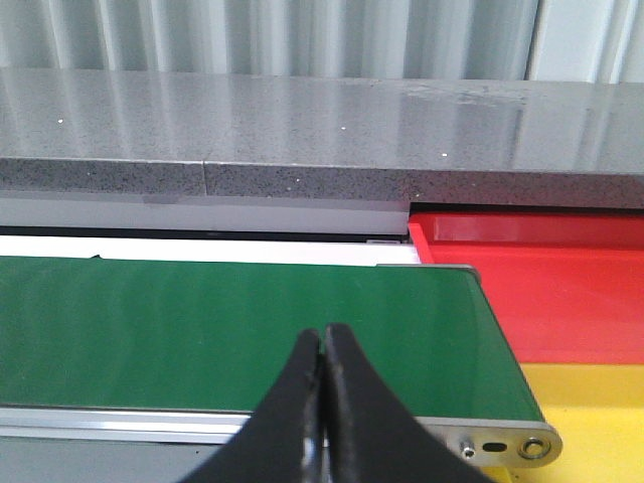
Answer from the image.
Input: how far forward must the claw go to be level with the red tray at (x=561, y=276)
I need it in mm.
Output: About 341 mm, forward only.
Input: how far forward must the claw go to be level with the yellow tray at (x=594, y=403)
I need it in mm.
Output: About 172 mm, forward only.
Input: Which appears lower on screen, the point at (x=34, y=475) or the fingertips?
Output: In the image, the point at (x=34, y=475) appears lower than the fingertips.
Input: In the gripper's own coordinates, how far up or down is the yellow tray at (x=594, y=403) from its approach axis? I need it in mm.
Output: It's 155 mm down in the gripper's frame.
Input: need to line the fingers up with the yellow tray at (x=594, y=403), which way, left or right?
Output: From what I can see, right.
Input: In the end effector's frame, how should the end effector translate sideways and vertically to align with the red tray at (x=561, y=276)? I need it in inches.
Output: It's 9.4 in to the right and 5.6 in down.
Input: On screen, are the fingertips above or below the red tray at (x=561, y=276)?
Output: The fingertips appear below the red tray at (x=561, y=276) in the picture.
